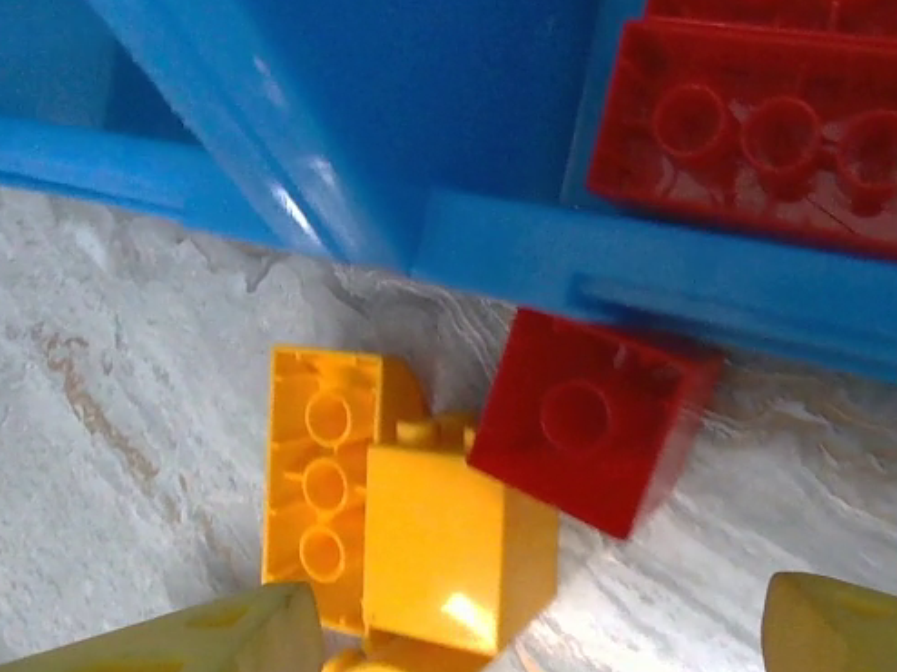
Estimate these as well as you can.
In the camera view, which way is the red lego @ x=816, y=138 from the blue tray @ x=389, y=71: left or right?
=> right
I need the gripper to get closer to the red lego @ x=816, y=138. In the image, should it go down or up?
=> up
